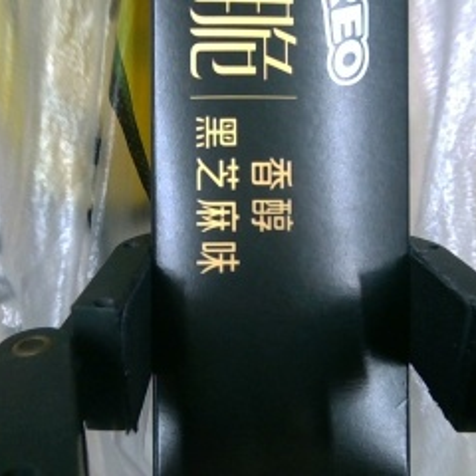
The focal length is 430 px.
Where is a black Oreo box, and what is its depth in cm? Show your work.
Location: (278, 108)
Opposite edges: (155, 237), (407, 237)
Span in the image = 407 - 155 = 252 px
Physical span ~ 5.1 cm
Depth = focal length * physical span / span in the image = 430 * 5.1 / 252 = 8.7 cm
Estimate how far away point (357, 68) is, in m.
0.09
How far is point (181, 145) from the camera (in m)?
0.09
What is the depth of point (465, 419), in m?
0.07
